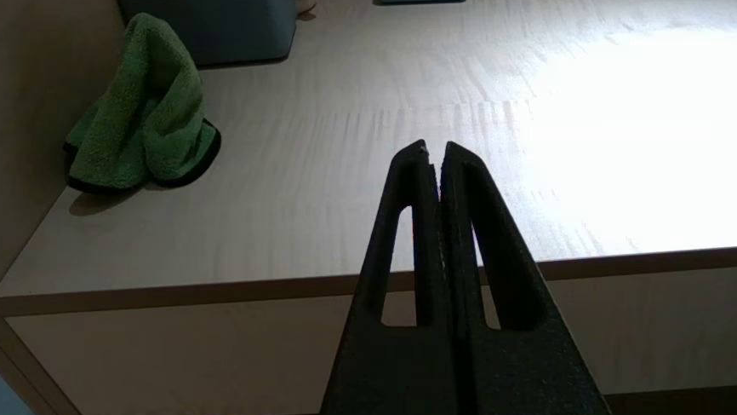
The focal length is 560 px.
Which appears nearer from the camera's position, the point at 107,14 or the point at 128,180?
the point at 128,180

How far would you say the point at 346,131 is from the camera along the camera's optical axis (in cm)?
48.4

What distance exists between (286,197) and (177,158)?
9.7 centimetres

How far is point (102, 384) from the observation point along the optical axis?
438 millimetres

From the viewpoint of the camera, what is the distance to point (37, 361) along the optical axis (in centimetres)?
41.8

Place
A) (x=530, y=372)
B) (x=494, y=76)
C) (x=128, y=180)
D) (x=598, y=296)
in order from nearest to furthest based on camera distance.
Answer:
(x=530, y=372) < (x=598, y=296) < (x=128, y=180) < (x=494, y=76)

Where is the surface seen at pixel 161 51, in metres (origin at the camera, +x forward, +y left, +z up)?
(0.425, 0.160, 0.121)

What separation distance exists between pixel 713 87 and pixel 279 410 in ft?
1.563

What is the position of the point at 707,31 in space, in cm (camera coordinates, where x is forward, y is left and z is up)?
(57.1, -36.5, 19.0)

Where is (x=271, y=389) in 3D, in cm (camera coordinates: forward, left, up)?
(44.2, 7.6, -14.3)

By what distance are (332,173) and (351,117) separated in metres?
0.083

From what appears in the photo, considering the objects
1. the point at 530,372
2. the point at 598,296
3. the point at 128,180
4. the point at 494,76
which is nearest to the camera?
the point at 530,372

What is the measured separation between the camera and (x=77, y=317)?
15.13 inches

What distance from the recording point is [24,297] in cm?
37.4

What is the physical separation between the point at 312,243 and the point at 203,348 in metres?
0.113

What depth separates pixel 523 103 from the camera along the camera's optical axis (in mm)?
495

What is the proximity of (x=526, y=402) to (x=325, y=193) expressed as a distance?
0.358m

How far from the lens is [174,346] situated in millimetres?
405

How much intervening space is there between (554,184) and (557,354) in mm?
347

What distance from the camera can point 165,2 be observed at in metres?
0.551

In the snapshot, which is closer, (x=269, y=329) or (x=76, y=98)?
(x=269, y=329)

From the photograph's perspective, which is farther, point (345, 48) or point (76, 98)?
point (345, 48)

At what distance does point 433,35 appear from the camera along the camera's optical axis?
618 millimetres
